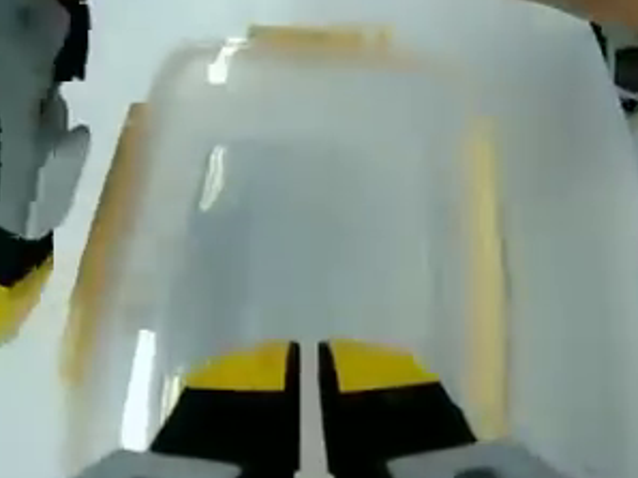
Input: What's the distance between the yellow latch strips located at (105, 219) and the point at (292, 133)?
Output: 12.1 centimeters
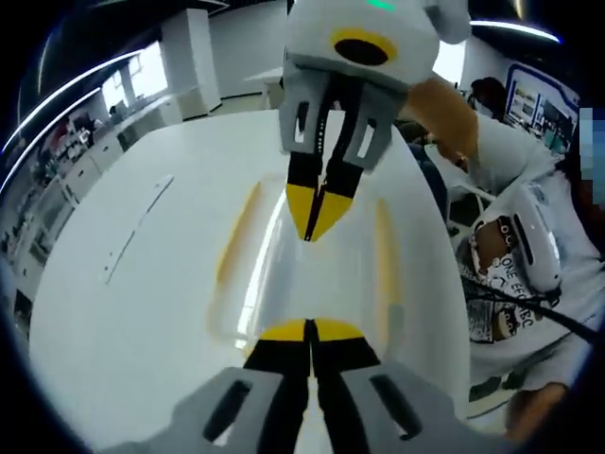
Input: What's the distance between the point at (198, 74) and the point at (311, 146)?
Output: 444.8 centimeters
